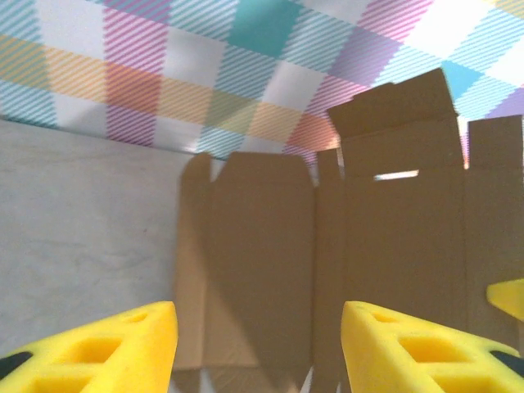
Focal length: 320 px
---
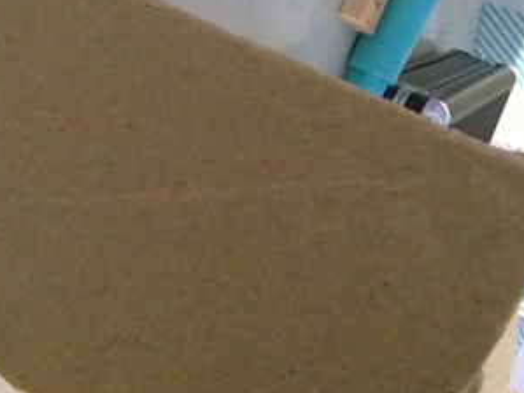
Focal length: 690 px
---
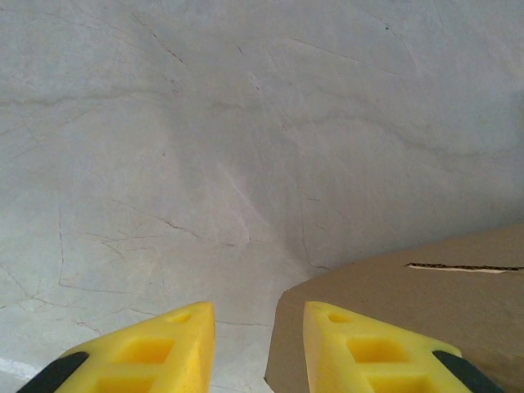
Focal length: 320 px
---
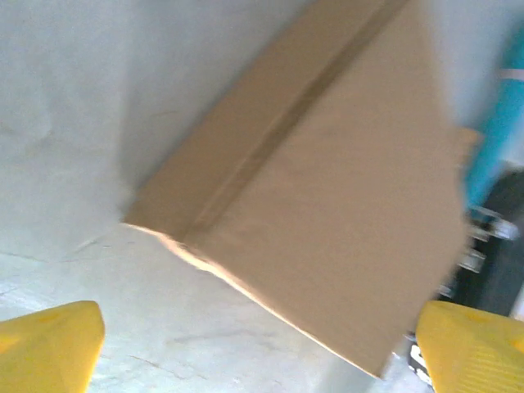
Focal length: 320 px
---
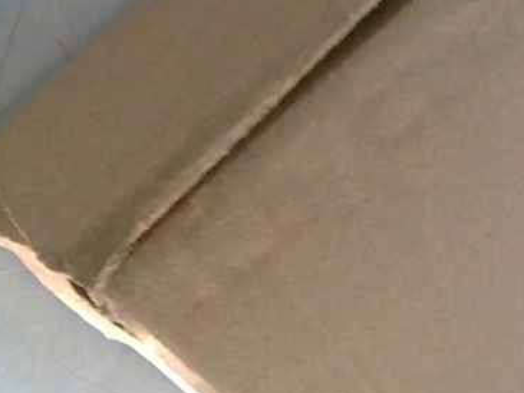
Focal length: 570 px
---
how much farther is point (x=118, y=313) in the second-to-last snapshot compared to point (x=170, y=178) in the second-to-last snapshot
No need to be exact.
Around 27 millimeters, I think.

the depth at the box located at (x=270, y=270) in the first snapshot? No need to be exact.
That's 341 millimeters.

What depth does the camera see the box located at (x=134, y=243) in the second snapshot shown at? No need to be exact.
About 84 millimeters from the camera.

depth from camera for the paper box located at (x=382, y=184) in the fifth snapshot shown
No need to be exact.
The camera is 110 millimeters from the paper box located at (x=382, y=184) in the fifth snapshot shown.

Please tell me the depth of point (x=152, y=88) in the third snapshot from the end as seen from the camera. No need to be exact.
About 193 millimeters.

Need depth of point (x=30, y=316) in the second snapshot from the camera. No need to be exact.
Maybe 84 millimeters.

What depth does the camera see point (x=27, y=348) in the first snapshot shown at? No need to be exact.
Roughly 65 millimeters from the viewpoint.

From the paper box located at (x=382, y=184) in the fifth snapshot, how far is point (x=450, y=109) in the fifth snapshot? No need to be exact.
About 20 millimeters apart.

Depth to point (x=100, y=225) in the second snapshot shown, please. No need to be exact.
About 86 millimeters.

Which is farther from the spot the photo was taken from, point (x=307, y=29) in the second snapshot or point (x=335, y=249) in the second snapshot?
That would be point (x=307, y=29) in the second snapshot.

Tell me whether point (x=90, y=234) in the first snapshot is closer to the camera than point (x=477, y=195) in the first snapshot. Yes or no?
no

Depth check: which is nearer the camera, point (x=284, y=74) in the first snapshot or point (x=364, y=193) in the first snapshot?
Going with point (x=364, y=193) in the first snapshot.

